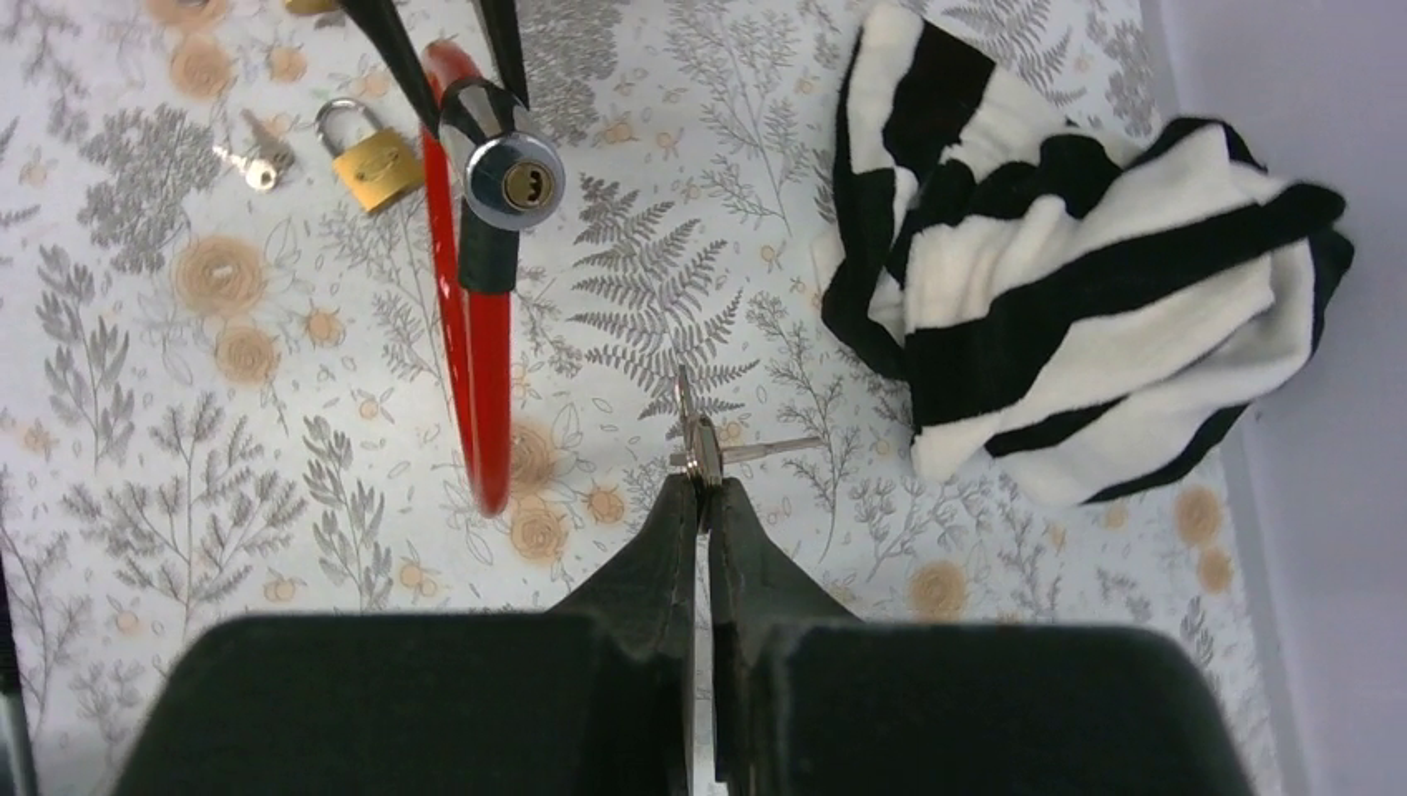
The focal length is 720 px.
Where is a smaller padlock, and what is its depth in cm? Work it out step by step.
Location: (379, 166)
Edge pixels: (328, 101), (400, 196)
Size in the image = √((400 - 328)² + (196 - 101)²) = 119 px
Real size ≈ 6.3 cm
Distance = focal length · real size / size in the image = 720 · 6.3 / 119 = 38.1 cm
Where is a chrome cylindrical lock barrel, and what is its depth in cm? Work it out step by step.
Location: (505, 165)
Edge pixels: (453, 177), (537, 132)
Size in the image = √((537 - 453)² + (177 - 132)²) = 95 px
Real size ≈ 2.3 cm
Distance = focal length · real size / size in the image = 720 · 2.3 / 95 = 17.4 cm
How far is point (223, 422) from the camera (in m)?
0.355
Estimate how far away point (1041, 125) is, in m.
0.444
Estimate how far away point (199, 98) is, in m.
0.360
